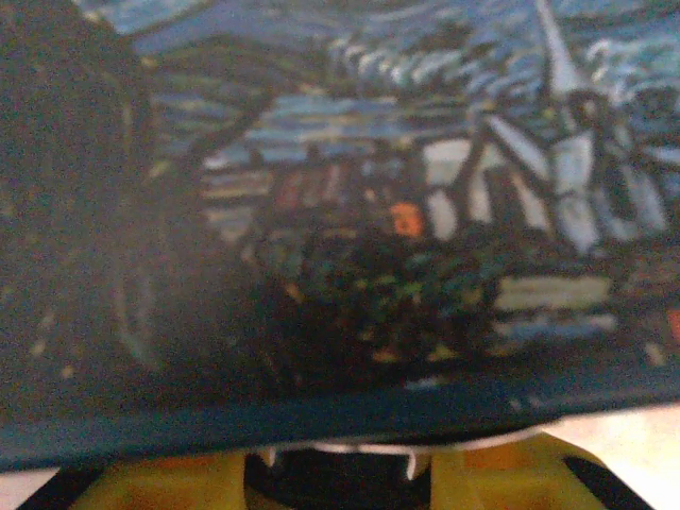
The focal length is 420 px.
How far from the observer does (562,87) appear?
0.06 meters

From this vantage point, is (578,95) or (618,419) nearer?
(578,95)

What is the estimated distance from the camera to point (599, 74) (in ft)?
0.22

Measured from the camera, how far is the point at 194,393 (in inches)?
1.74

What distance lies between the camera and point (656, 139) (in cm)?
6.5

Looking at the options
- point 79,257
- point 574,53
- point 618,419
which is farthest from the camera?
point 618,419

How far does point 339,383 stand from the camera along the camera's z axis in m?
0.05

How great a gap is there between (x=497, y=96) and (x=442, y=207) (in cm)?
2.1

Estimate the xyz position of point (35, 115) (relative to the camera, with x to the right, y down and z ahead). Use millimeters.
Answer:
(-35, -17, 49)

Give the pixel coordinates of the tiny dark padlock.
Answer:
(338, 476)

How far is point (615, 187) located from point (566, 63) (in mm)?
21

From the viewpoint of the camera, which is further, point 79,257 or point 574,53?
point 574,53

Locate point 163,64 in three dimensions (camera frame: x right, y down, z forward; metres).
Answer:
(-0.022, -0.025, 0.053)

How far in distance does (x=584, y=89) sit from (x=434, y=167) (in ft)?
0.10

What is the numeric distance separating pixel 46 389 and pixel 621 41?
0.10m

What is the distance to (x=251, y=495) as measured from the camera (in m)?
0.06

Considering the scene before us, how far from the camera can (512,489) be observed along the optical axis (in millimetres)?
58

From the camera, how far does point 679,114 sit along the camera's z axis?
6.7 cm
